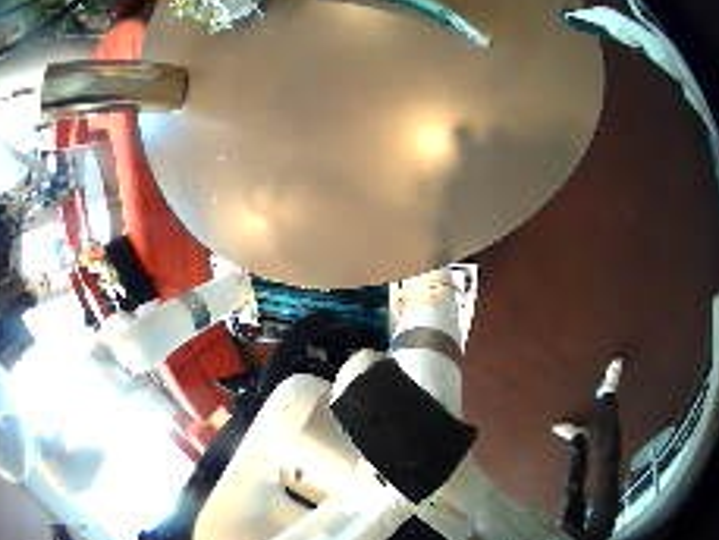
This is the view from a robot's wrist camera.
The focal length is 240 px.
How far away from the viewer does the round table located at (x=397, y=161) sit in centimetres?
26.9 cm.
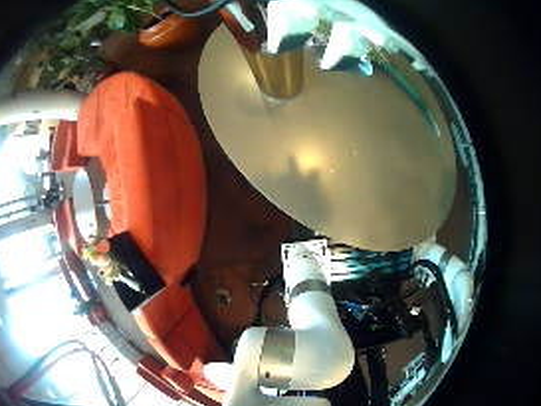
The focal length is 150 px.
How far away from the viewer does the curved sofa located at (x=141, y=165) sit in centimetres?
49.9 cm.
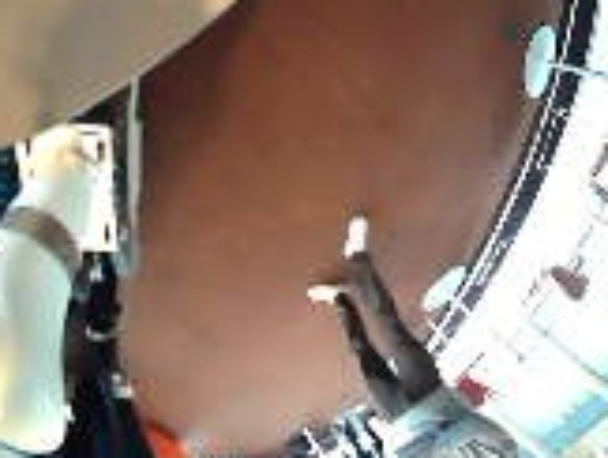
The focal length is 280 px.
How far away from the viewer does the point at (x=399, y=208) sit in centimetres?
168.5 cm.
